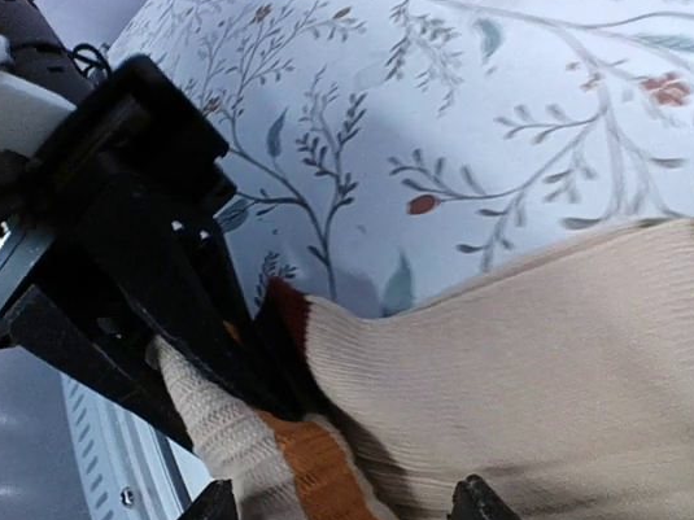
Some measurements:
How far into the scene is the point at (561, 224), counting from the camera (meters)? around 0.122m
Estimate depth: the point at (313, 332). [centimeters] around 13.1cm
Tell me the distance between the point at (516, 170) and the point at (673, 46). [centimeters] around 8.0cm
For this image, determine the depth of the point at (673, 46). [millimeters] around 116mm
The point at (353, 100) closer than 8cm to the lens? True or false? false
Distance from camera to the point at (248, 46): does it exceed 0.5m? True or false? false
